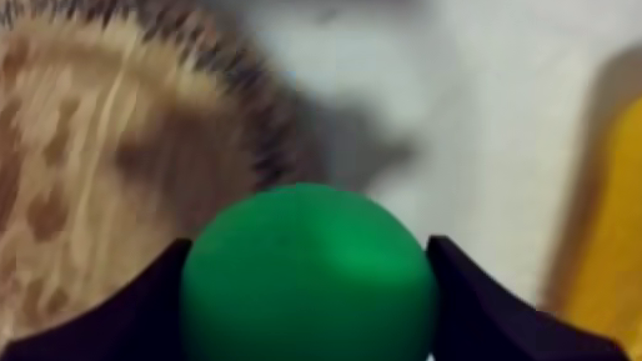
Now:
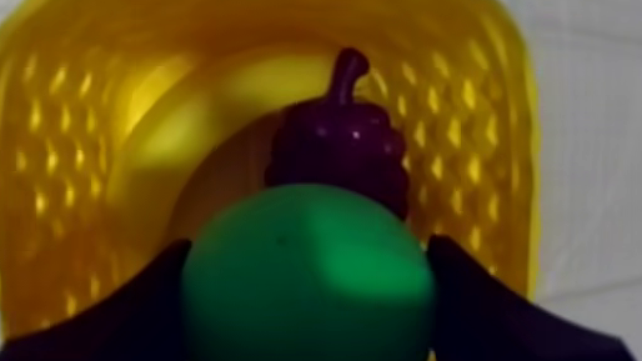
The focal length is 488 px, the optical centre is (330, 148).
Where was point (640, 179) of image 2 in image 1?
out of view
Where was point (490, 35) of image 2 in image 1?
out of view
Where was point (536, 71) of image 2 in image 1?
out of view
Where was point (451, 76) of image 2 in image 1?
out of view
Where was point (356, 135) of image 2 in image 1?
out of view
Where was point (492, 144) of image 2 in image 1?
out of view
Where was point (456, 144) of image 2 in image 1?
out of view
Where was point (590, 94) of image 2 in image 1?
out of view
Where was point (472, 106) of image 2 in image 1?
out of view
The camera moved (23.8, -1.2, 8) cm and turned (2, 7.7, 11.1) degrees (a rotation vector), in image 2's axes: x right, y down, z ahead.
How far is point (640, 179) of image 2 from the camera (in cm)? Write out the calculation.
In image 1: out of view, so can't triangulate
Depth by eye: about 29.3 cm
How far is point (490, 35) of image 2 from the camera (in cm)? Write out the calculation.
In image 1: out of view, so can't triangulate
Depth by eye: about 16.4 cm
